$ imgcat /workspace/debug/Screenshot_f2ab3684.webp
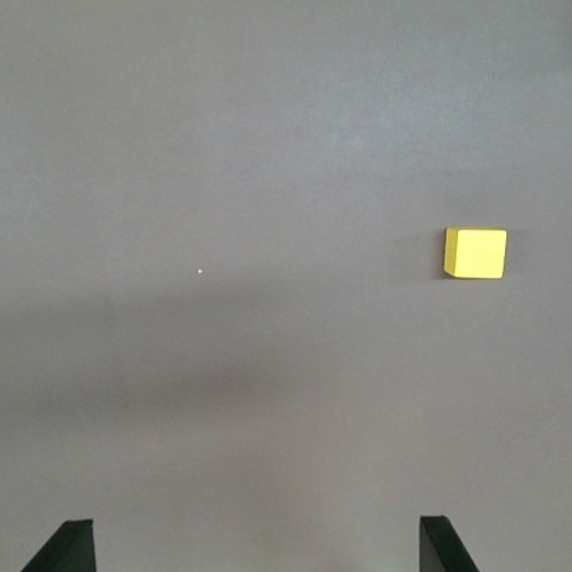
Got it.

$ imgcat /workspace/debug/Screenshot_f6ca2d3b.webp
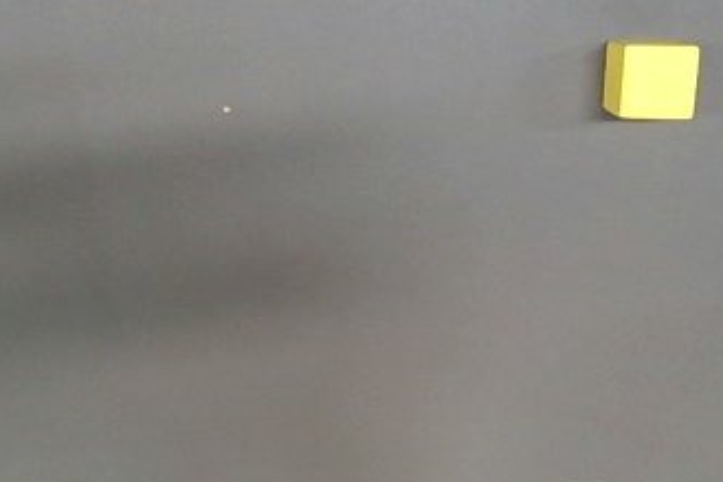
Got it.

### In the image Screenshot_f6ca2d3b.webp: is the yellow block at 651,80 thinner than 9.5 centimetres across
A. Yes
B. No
A

